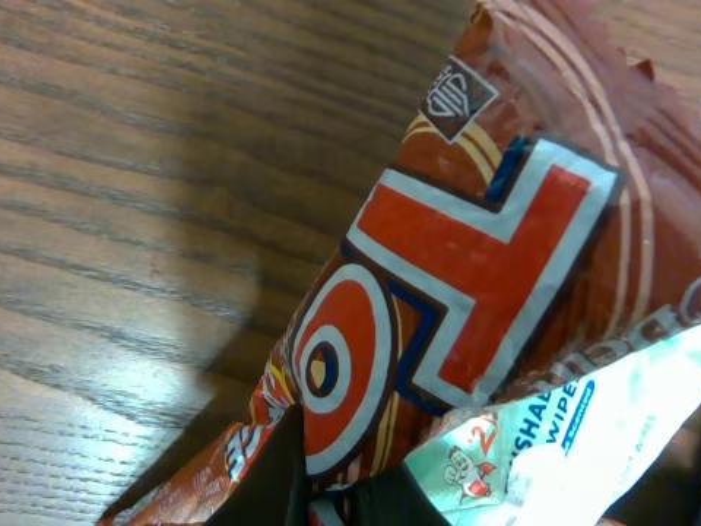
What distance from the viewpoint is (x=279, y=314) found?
5.20 inches

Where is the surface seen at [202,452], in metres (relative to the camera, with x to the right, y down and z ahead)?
(-0.041, 0.052, 0.127)

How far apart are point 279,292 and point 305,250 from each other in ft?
0.046

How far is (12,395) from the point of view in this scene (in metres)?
0.121

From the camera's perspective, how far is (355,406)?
0.072 metres

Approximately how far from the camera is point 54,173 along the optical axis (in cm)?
11.7

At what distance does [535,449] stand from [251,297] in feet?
0.266

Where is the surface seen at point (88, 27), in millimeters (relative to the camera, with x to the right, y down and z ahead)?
(-65, -59, 114)

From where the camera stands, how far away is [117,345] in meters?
0.125

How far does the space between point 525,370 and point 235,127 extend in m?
0.096

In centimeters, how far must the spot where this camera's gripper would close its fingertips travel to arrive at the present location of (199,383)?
5.1

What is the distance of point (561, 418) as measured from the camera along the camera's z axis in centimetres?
11.6

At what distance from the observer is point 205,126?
0.123 meters

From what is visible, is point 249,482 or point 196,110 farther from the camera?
point 196,110

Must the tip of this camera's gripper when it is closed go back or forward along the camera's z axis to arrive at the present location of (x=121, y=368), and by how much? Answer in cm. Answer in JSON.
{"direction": "forward", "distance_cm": 3.0}

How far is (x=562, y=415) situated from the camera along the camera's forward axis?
116mm

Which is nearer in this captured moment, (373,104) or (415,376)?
(415,376)

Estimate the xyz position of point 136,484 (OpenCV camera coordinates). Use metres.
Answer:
(-0.061, 0.063, 0.130)

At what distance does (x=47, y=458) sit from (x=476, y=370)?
124 mm

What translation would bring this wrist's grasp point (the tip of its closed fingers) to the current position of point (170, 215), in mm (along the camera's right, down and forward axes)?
(-42, -46, 29)

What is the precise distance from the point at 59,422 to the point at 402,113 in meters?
0.127

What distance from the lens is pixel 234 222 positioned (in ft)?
0.417

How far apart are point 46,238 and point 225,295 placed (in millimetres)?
48

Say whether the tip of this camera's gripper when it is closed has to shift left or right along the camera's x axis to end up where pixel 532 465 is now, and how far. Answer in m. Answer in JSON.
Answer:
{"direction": "right", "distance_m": 0.049}

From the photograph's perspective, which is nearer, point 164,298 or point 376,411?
point 376,411
